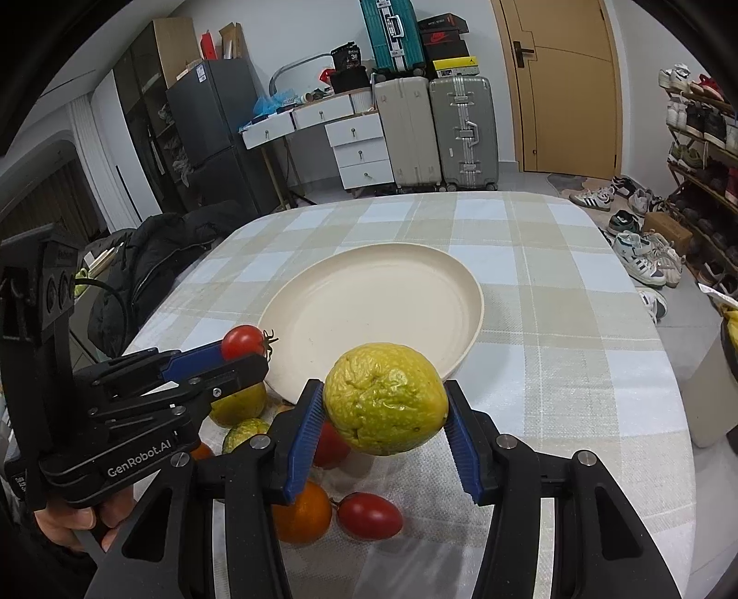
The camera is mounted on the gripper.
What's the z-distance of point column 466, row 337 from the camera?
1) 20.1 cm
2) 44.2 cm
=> 1)
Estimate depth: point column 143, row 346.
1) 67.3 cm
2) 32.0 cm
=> 2)
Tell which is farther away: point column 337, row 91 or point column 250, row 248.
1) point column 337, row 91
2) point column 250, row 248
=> 1)
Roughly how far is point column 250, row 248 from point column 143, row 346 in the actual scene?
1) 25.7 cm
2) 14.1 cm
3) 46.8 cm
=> 1)
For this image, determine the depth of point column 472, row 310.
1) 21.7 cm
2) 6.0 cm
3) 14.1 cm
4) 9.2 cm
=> 1)
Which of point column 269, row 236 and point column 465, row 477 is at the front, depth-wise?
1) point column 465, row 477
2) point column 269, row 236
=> 1)
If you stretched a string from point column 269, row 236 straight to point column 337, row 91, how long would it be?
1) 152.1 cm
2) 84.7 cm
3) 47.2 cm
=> 1)
